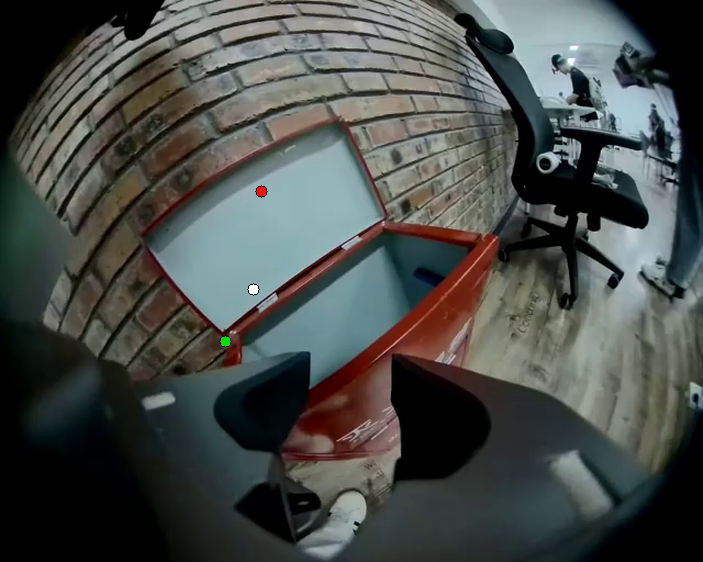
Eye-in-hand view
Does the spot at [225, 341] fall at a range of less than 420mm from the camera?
yes
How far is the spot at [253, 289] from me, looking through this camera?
about 232mm
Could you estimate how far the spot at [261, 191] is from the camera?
about 218mm
